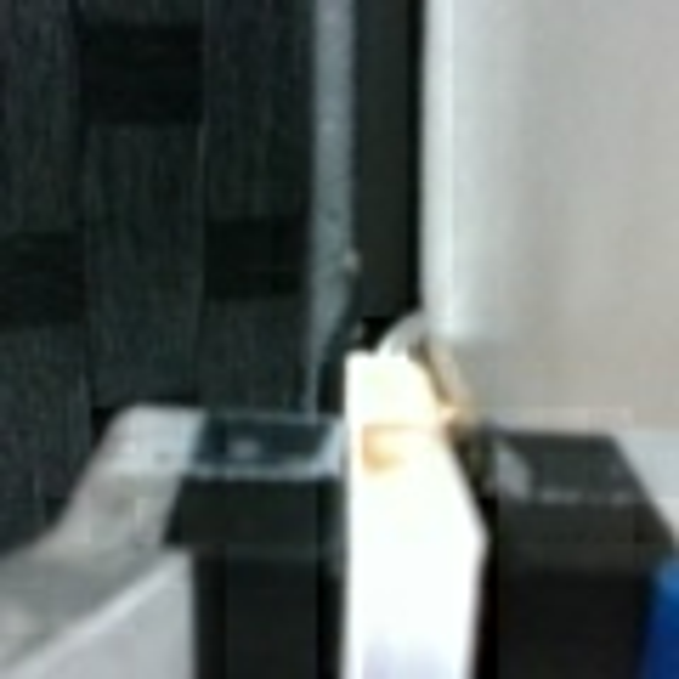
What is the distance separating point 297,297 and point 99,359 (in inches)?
2.67

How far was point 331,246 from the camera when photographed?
25.6 centimetres

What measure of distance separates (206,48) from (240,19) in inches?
0.51

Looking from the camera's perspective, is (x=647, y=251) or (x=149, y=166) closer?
(x=647, y=251)

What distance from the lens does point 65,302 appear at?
0.27 metres

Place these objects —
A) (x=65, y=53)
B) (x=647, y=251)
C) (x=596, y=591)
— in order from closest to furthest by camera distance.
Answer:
(x=596, y=591)
(x=647, y=251)
(x=65, y=53)

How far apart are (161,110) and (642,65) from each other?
163mm

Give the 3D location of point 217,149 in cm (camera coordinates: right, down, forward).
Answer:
(-4.6, -6.7, 26.5)

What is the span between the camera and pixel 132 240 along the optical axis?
26.6 centimetres

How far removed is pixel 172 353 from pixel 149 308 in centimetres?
1.8

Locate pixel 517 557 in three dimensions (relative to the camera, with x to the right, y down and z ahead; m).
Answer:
(0.010, 0.013, 0.060)

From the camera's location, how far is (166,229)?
0.881 feet

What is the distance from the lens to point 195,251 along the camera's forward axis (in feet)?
0.90

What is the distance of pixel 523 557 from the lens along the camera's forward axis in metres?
0.06

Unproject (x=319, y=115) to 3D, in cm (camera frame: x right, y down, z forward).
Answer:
(-1.5, -7.6, 26.2)

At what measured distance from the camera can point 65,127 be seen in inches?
9.65

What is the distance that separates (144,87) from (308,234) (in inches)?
2.67

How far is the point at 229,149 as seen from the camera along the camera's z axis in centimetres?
26.6

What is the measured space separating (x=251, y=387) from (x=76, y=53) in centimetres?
12.0

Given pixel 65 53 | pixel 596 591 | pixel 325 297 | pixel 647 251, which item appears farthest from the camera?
pixel 325 297

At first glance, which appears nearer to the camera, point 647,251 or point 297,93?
point 647,251

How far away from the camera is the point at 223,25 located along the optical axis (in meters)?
0.25

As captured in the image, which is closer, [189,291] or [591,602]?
[591,602]
